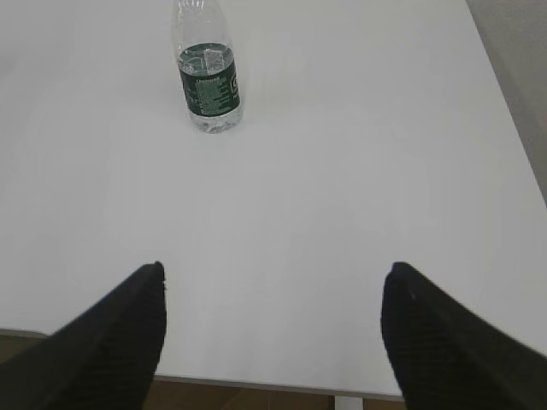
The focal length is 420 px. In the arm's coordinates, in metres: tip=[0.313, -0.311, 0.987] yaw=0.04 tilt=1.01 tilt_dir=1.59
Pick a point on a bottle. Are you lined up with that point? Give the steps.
Bottle: pixel (209, 77)
Going straight down, the gripper lands at: (257, 393)
Error right in the picture ~ -0.051 m
Error up in the picture ~ 0.283 m
Picture right, in the arm's axes = (cos(yaw), sin(yaw)) = (cos(0.04), sin(0.04)) = (0.999, 0.040)
Picture up, in the arm's axes = (-sin(yaw), cos(yaw)) = (-0.040, 0.999)
Move = error right * picture right + error up * picture up = -0.051 * (0.999, 0.040) + 0.283 * (-0.040, 0.999) = (-0.062, 0.281) m
New position = tip + move = (0.313, -0.311) + (-0.062, 0.281) = (0.251, -0.030) m
Distance to move = sqrt((-0.062)**2 + 0.281**2) = 0.288 m
Lined up (within 0.02 m)? 0.288 >= 0.02, so no
